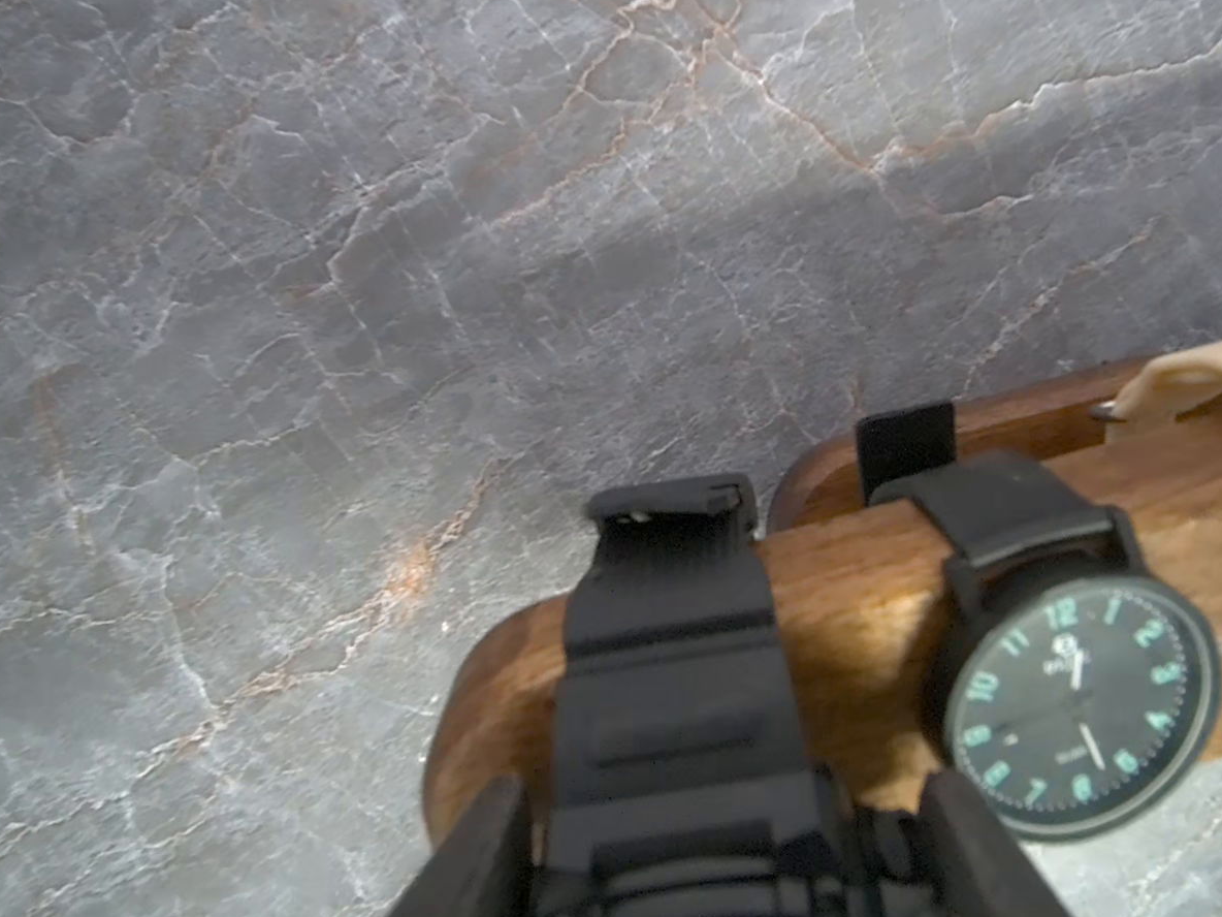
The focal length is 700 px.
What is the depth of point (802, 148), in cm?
17.6
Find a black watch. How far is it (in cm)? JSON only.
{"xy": [1073, 685], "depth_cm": 9.1}
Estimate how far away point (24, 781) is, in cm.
18.3
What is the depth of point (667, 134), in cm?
17.5
